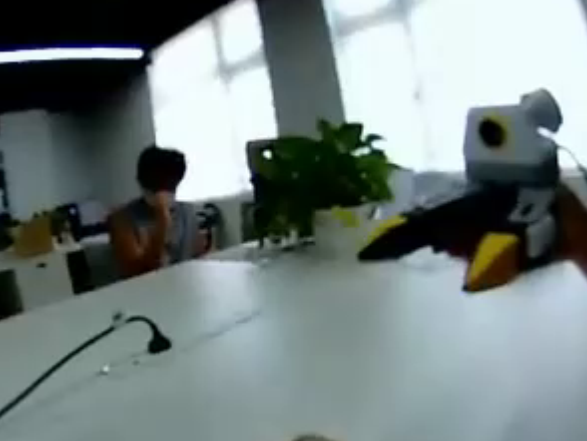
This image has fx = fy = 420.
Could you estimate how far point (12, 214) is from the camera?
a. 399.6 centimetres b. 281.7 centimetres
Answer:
a. 399.6 centimetres
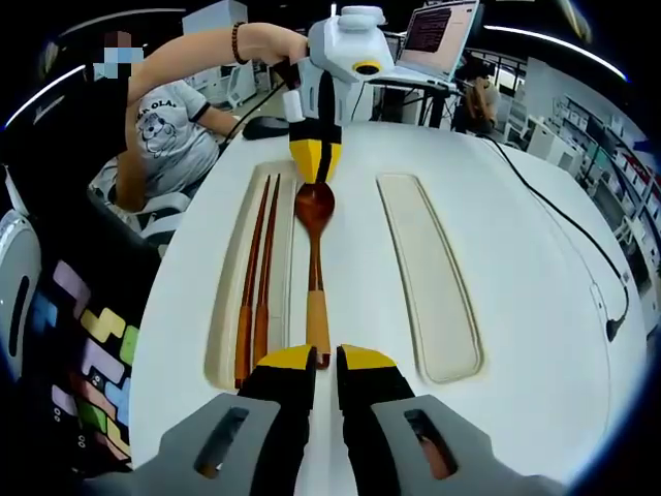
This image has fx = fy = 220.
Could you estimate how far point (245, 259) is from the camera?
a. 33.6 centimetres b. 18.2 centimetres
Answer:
b. 18.2 centimetres
